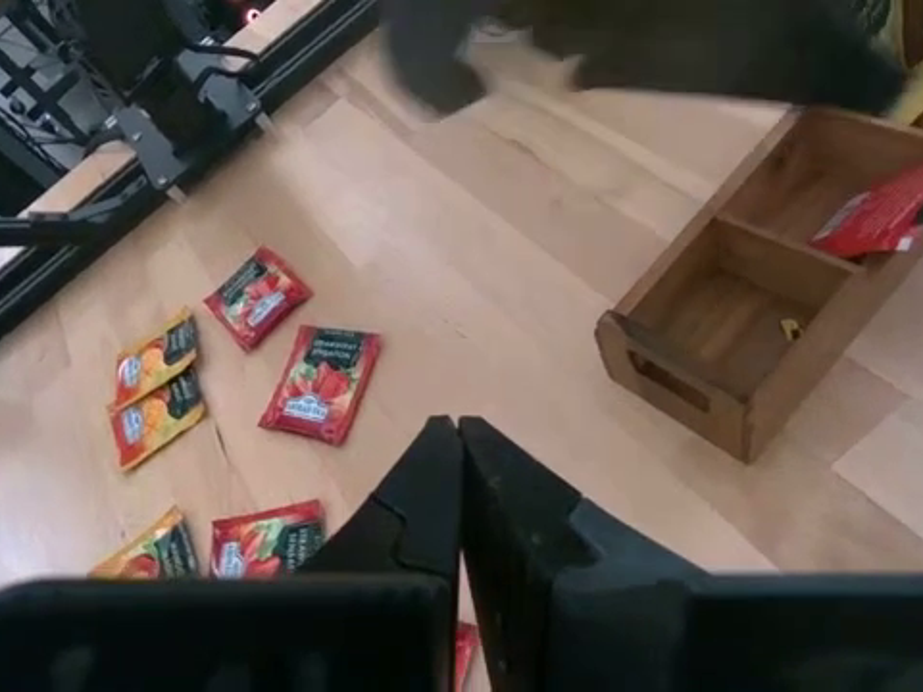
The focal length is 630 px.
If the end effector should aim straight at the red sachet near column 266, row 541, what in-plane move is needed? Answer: Move 93 mm to the left and 178 mm down to align with the red sachet near column 266, row 541.
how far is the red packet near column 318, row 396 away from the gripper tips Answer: It's 294 mm.
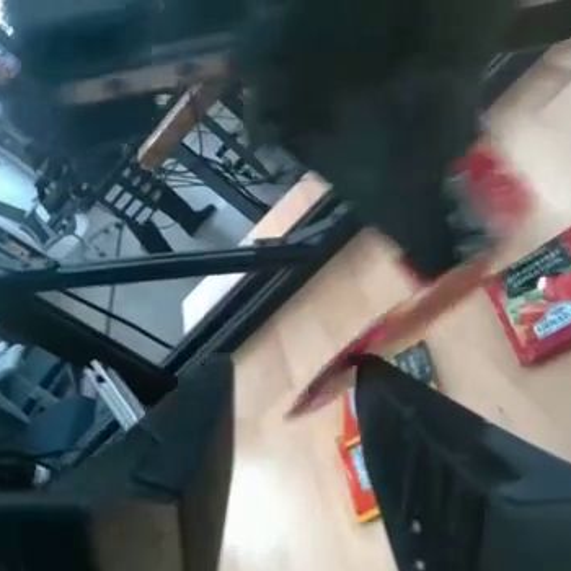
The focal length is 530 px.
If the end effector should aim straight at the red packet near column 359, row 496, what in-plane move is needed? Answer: Move 56 mm to the right and 185 mm down to align with the red packet near column 359, row 496.
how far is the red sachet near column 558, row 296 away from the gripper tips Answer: It's 258 mm.
